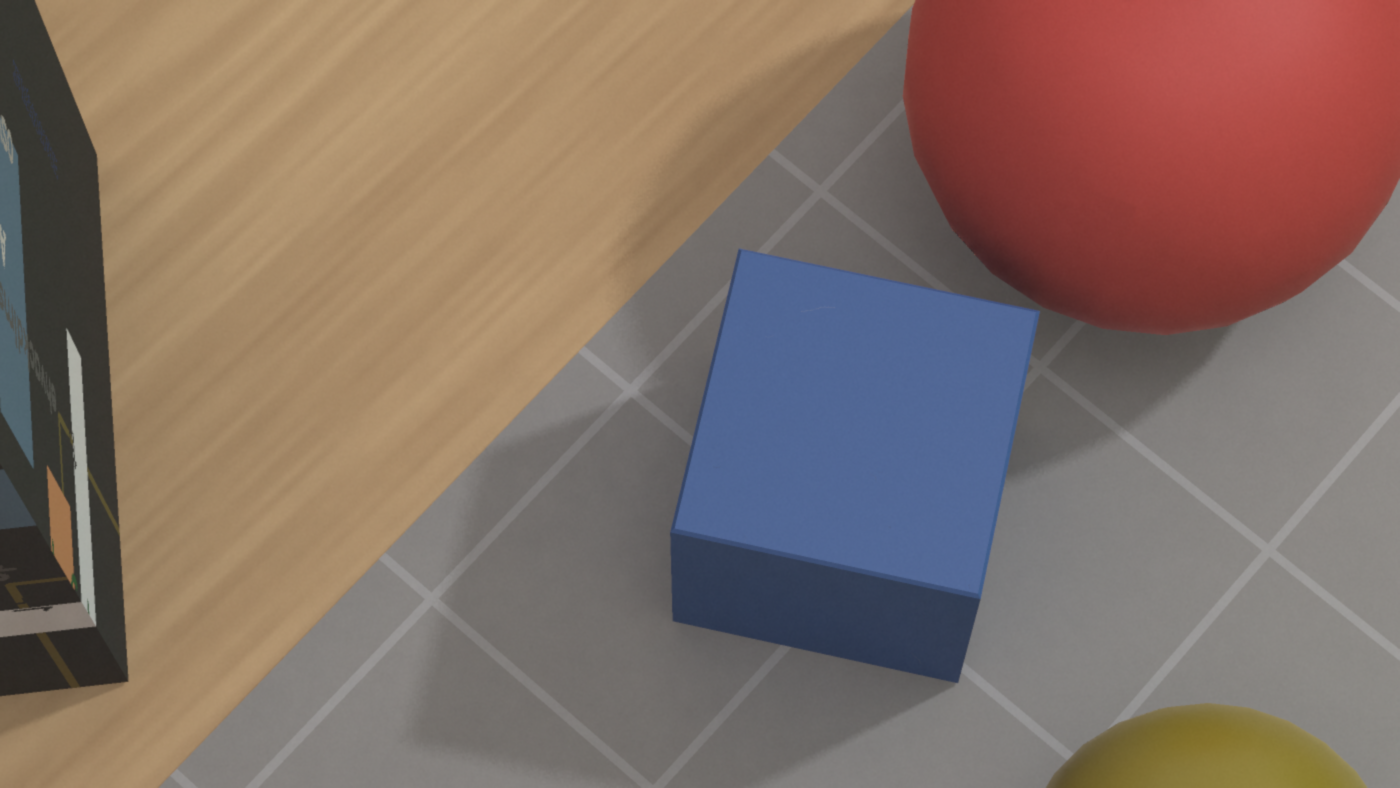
Pixel x=330, y=258 lies at roughly 55.6 centimetres from the camera.
In the real scene, pixel x=916, y=314 and the block at x=849, y=464 are separated by 2.6 centimetres, point to point.
The camera is separated from the block at x=849, y=464 by 49.3 centimetres.
The distance between the lens and pixel x=916, y=314 is 50.1 centimetres.
Relative to the camera, pixel x=872, y=658 sits at a depth of 52.6 centimetres.
The distance from pixel x=330, y=258 to pixel x=872, y=658 is 11.3 centimetres.
The range from the camera to pixel x=1151, y=73 is 48.7 centimetres.
